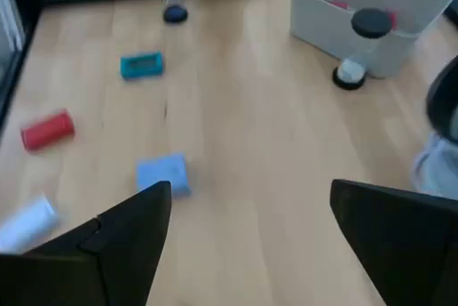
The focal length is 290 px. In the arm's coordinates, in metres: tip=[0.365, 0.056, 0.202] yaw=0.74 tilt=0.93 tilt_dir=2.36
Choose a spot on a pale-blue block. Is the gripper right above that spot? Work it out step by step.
Pale-blue block: at (162, 168)
Going straight down, the gripper lands at: (252, 278)
Offset right in the image ≈ -0.098 m
Offset up in the image ≈ 0.112 m
Image right, in the arm's axes = (cos(yaw), sin(yaw)) = (cos(0.74), sin(0.74)) = (0.738, 0.674)
Image up, in the arm's axes = (-sin(yaw), cos(yaw)) = (-0.674, 0.738)
Move = offset right × image right + offset up × image up = -0.098 × (0.738, 0.674) + 0.112 × (-0.674, 0.738) = (-0.148, 0.017) m
Target = tip + move = (0.365, 0.056) + (-0.148, 0.017) = (0.217, 0.073) m
Distance to move = √((-0.148)² + 0.017²) = 0.149 m
Lined up (within 0.02 m)? 0.149 ≥ 0.02, so no
